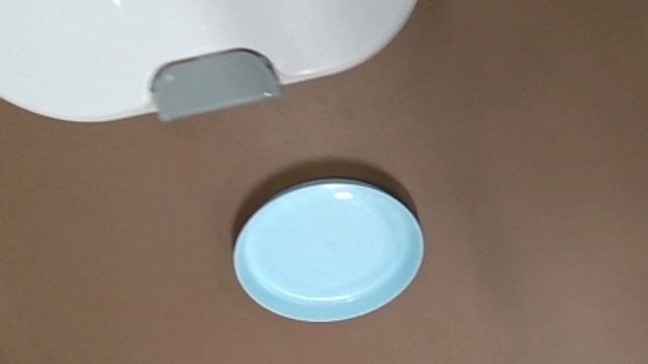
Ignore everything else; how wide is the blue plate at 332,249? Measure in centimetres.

18.8 cm

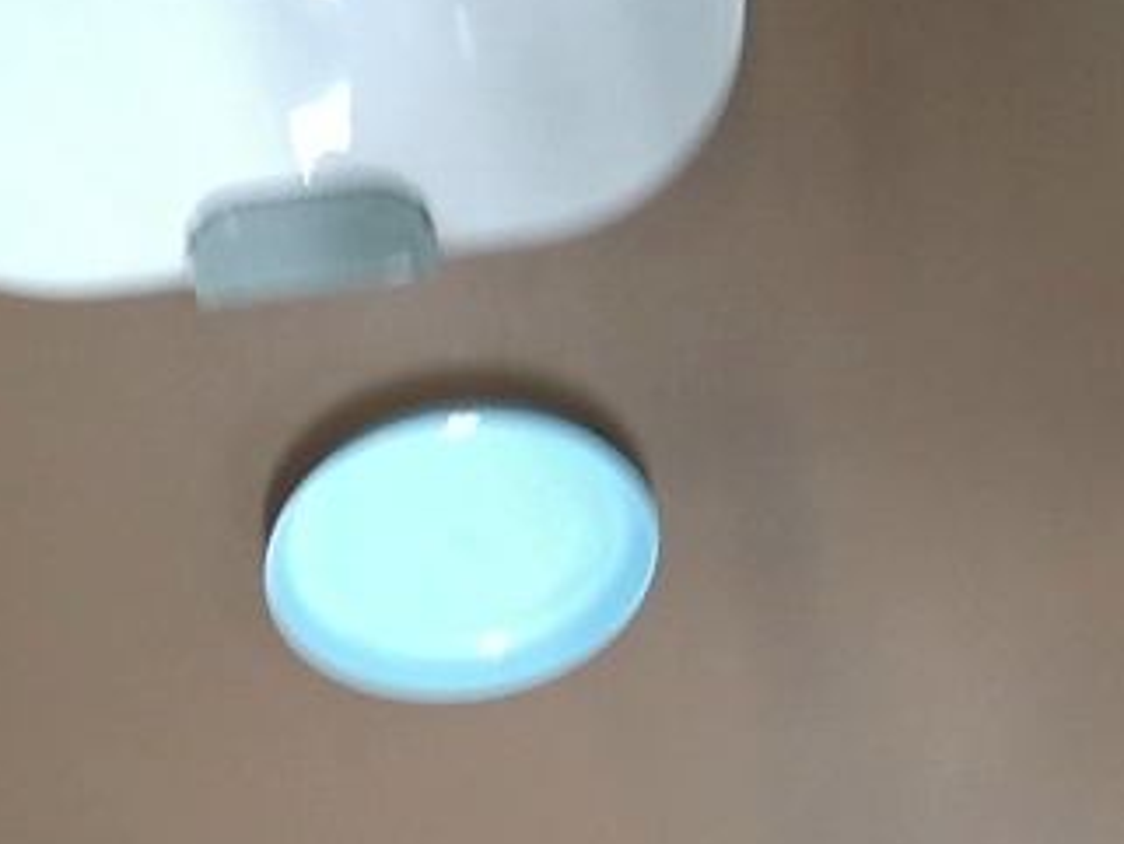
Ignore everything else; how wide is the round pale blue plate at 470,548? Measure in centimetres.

18.7 cm

